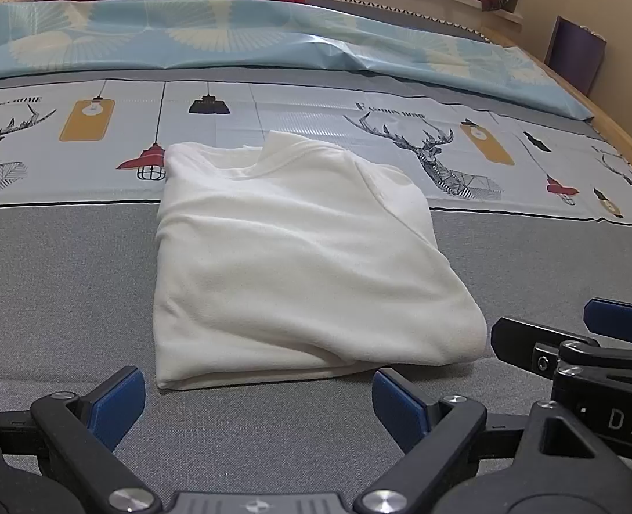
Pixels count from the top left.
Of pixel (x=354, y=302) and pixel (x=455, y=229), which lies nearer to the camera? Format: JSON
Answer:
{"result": "pixel (x=354, y=302)"}
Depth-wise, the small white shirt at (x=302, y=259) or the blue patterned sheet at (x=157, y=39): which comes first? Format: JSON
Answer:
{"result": "small white shirt"}
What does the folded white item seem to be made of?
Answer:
Soft fabric
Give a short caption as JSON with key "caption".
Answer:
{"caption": "A folded white garment on a grey surface in front of robot grippers"}
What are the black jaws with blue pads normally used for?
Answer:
They are used to grip and pick up objects.
